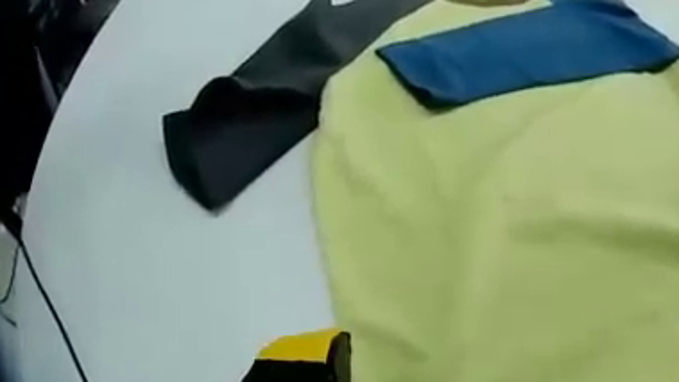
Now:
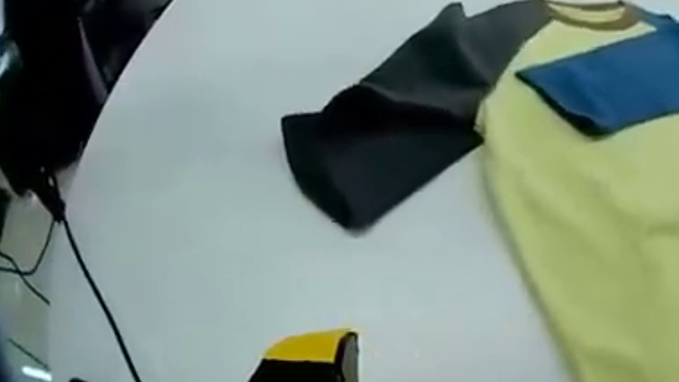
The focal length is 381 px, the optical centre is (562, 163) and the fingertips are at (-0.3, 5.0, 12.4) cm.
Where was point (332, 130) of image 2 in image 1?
[202, 120]
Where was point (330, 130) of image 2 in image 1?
[200, 121]
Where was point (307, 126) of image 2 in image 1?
[181, 121]
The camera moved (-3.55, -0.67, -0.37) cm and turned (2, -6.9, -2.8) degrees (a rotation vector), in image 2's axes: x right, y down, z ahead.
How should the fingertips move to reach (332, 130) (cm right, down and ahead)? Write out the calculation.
Same point in image 1: (202, 120)
Lens distortion: too large to triangulate
Depth ≈ 20.8 cm
Right of the camera ≈ -14.5 cm
Down from the camera ≈ -2.1 cm
Offset = (right, down, depth) - fingertips = (-14.5, -2.1, 20.8) - (-0.3, 5.0, 12.4) = (-14.2, -7.1, 8.4) cm
Between the fingers? no
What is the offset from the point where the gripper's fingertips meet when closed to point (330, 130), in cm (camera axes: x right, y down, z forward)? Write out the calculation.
Same point in image 1: (200, 121)
Lens distortion: too large to triangulate
Depth ≈ 20.8 cm
Right of the camera ≈ -14.7 cm
Down from the camera ≈ -2.1 cm
Offset = (right, down, depth) - fingertips = (-14.7, -2.1, 20.8) - (-0.3, 5.0, 12.4) = (-14.4, -7.1, 8.4) cm
Between the fingers? no
